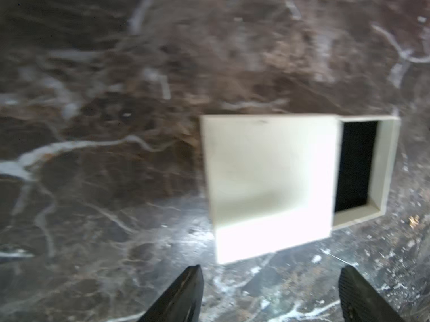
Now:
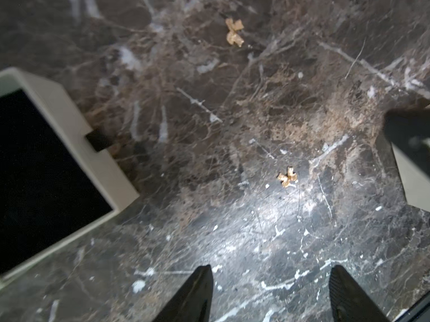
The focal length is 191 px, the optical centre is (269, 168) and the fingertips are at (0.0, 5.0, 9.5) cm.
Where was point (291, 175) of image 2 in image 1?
[416, 220]
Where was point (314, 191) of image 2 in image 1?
[417, 235]
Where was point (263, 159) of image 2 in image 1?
[410, 204]
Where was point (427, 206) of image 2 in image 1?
out of view
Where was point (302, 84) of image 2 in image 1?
out of view
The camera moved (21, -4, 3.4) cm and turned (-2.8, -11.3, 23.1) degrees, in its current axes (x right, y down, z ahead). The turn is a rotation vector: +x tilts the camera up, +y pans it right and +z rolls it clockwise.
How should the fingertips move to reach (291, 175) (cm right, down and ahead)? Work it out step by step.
In image 1: (416, 220)
Lens distortion: small
With the camera's turn undone = (416, 220) rotated by (2.8, 11.3, -23.1) degrees = (496, 137)
Parallax in x = 496 - 291 = 205 px
Pixels from centre = 496 - 269 = 227 px
Depth = (focal length · move right - pixels from centre · move ahead) / parallax = (191 · 21 - 227 · 3.4) / 205 = (4011 - 771.8) / 205 = 3239.2 / 205 = 15.8 cm
Right of the camera = (x - centre x) · depth / focal length = (291 - 269) · 15.8 / 191 = 1.8 cm
Down from the camera = (y - centre y) · depth / focal length = (175 - 168) · 15.8 / 191 = 0.6 cm
From the fingertips = (right, down, depth) - fingertips = (1.8, 0.6, 15.8) - (0.0, 5.0, 9.5) = (1.8, -4.4, 6.3) cm
Would the fingertips close on that exact spot? no
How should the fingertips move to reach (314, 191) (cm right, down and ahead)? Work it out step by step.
In image 1: (417, 235)
Lens distortion: small
With the camera's turn undone = (417, 235) rotated by (2.8, 11.3, -23.1) degrees = (504, 154)
Parallax in x = 504 - 314 = 190 px
Pixels from centre = 504 - 269 = 235 px
Depth = (focal length · move right - pixels from centre · move ahead) / parallax = (191 · 21 - 235 · 3.4) / 190 = (4011 - 799) / 190 = 3212 / 190 = 16.9 cm
Right of the camera ≈ 4.1 cm
Down from the camera ≈ 1.9 cm
From the fingertips = (right, down, depth) - fingertips = (4.1, 1.9, 16.9) - (0.0, 5.0, 9.5) = (4.1, -3.1, 7.4) cm
Would the fingertips close on that exact spot? no
